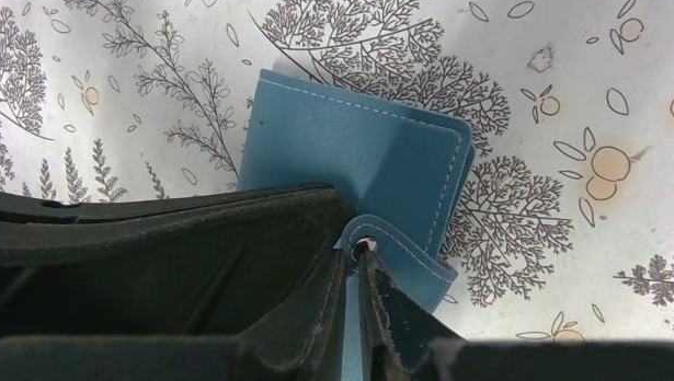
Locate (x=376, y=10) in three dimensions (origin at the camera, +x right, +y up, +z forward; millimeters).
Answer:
(13, 58, 154)

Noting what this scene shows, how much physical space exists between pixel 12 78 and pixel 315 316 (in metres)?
0.21

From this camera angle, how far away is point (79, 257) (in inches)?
4.25

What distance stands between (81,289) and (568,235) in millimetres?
137

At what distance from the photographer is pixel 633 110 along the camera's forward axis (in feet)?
0.43

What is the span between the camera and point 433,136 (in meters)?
0.14

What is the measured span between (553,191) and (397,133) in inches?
2.03

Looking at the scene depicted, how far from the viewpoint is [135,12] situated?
0.628 feet

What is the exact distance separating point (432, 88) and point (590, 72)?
0.151 ft

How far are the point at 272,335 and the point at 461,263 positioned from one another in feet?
0.31

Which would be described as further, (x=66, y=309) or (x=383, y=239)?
(x=383, y=239)

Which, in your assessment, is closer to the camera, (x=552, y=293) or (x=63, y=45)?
(x=552, y=293)

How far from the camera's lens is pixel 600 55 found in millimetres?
132

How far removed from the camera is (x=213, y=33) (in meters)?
0.18

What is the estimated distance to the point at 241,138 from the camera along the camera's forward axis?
184 mm

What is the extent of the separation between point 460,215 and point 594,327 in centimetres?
5.5

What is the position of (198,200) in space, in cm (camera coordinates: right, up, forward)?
(-4.0, -0.3, 13.9)

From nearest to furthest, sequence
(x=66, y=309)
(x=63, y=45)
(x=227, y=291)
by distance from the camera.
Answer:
(x=66, y=309) → (x=227, y=291) → (x=63, y=45)

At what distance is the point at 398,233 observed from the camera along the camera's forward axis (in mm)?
152

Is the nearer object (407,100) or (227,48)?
(407,100)

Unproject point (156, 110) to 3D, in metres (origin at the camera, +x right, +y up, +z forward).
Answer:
(-0.074, 0.033, 0.197)

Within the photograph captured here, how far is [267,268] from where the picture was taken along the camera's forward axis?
0.457 feet

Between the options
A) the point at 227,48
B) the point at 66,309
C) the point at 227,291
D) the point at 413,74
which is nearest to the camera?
the point at 66,309
